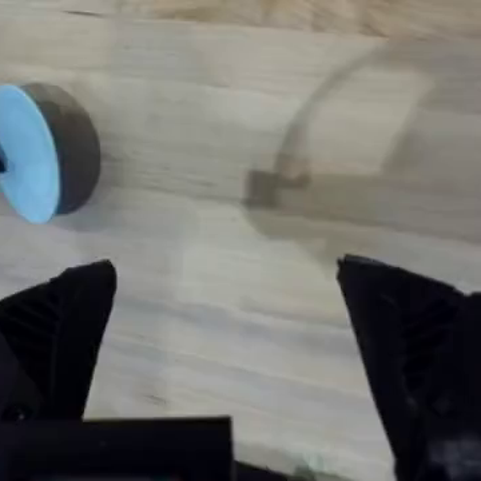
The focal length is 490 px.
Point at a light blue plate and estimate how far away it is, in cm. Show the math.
Pixel: (18, 126)
Endpoints: (8, 84), (41, 221)
Span in pixels = √((41 - 8)² + (221 - 84)²) = 141 px
Real span ≈ 11.4 cm
Depth = focal length × real span / span in pixels = 490 × 11.4 / 141 = 39.6 cm
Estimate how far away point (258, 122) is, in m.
0.380
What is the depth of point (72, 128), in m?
0.419
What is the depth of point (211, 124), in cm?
38.9
